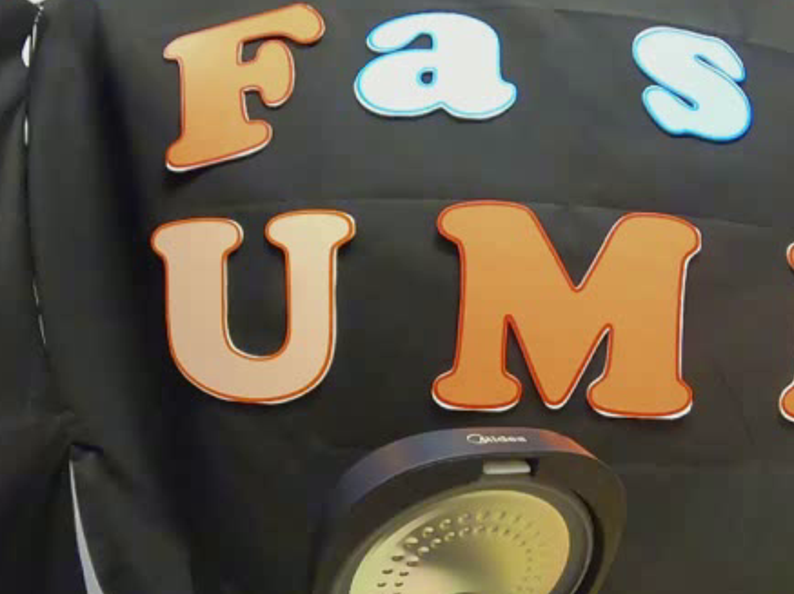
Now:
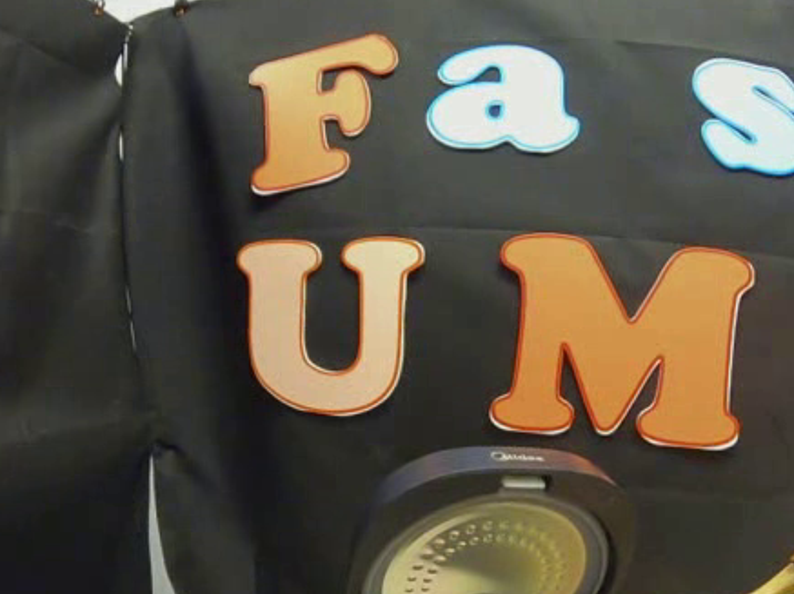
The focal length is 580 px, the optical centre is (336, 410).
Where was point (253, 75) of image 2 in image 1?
[169, 48]
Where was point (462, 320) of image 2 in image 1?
[397, 295]
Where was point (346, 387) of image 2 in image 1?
[275, 373]
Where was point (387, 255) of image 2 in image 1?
[315, 229]
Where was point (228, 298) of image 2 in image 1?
[143, 284]
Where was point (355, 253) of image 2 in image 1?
[279, 228]
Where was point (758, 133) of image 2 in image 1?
[700, 100]
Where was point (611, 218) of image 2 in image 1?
[552, 185]
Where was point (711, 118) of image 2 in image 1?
[652, 85]
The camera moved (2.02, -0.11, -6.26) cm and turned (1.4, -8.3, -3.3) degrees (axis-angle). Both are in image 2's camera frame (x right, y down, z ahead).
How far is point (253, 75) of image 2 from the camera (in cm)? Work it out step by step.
Match in image 1: (169, 48)
Lens distortion: too large to triangulate
Estimated depth: about 91.9 cm
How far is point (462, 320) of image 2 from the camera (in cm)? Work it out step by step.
Match in image 1: (397, 295)
Lens distortion: too large to triangulate
Estimated depth: about 83.7 cm
